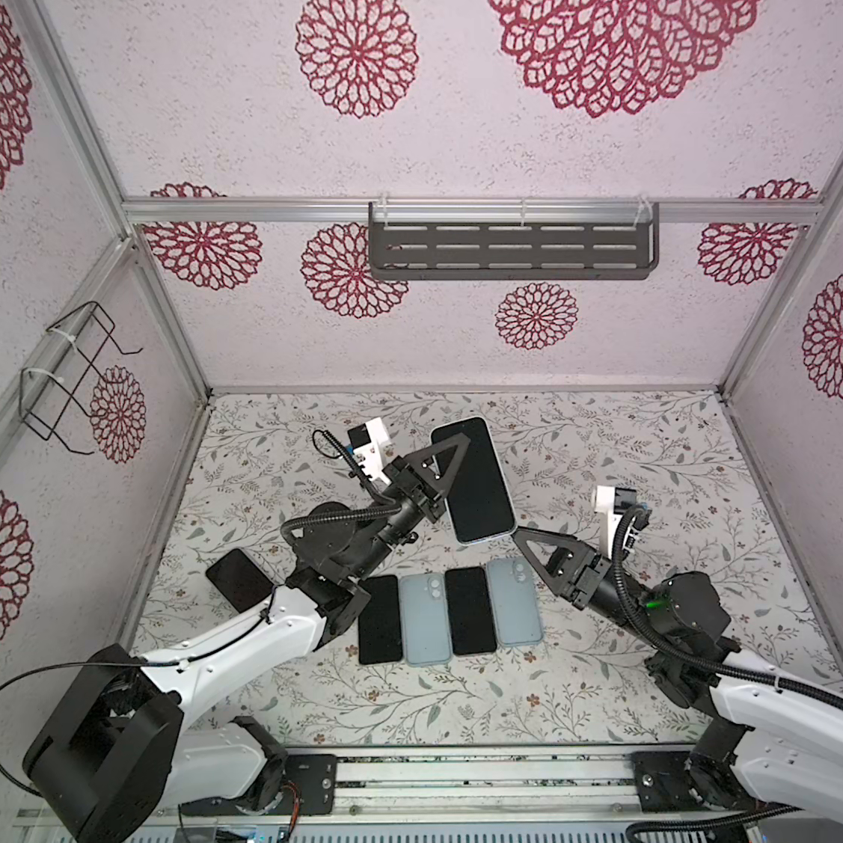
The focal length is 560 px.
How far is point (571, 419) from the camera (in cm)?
118.9
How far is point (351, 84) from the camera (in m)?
0.810
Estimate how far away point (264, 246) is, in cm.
100.9
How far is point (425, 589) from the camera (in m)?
0.941
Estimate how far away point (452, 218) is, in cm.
94.3
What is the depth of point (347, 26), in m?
0.756
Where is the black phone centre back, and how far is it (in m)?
(473, 625), 0.889 m
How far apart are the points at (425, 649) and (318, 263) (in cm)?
70.8
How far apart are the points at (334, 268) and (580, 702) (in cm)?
85.2
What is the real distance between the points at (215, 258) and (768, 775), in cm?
112.2
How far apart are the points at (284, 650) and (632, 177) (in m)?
0.880
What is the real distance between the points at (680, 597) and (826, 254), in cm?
77.5
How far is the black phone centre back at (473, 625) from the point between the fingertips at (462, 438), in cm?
36.4
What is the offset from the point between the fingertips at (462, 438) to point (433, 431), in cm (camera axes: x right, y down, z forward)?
-3.6, -0.9, 0.0
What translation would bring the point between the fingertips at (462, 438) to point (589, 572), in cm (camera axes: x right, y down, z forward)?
13.5, 14.6, -7.7
